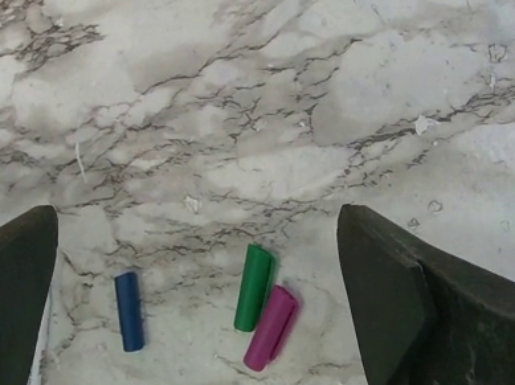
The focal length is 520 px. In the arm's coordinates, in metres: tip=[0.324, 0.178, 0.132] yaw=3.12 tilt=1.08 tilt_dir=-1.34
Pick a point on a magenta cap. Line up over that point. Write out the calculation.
Magenta cap: at (276, 324)
Where the gripper would land: (306, 218)
Gap right in the image ≈ -0.015 m
Gap up in the image ≈ -0.049 m
Image right, in the arm's axes = (cos(yaw), sin(yaw)) = (cos(3.12), sin(3.12)) = (-1.000, 0.022)
Image up, in the arm's axes = (-sin(yaw), cos(yaw)) = (-0.022, -1.000)
Move = gap right × image right + gap up × image up = -0.015 × (-1.000, 0.022) + (-0.049) × (-0.022, -1.000) = (0.016, 0.049) m
Target = tip + move = (0.324, 0.178) + (0.016, 0.049) = (0.340, 0.227) m
Distance to move = √(0.016² + 0.049²) = 0.052 m
Lined up already (within 0.02 m)? 0.052 ≥ 0.02, so no
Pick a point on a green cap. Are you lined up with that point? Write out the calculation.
Green cap: at (261, 262)
Where the gripper would land: (306, 218)
Gap right in the image ≈ -0.022 m
Gap up in the image ≈ -0.020 m
Image right, in the arm's axes = (cos(yaw), sin(yaw)) = (cos(3.12), sin(3.12)) = (-1.000, 0.022)
Image up, in the arm's axes = (-sin(yaw), cos(yaw)) = (-0.022, -1.000)
Move = gap right × image right + gap up × image up = -0.022 × (-1.000, 0.022) + (-0.020) × (-0.022, -1.000) = (0.022, 0.020) m
Target = tip + move = (0.324, 0.178) + (0.022, 0.020) = (0.346, 0.198) m
Distance to move = √(0.022² + 0.020²) = 0.030 m
Lined up (within 0.02 m)? 0.030 ≥ 0.02, so no
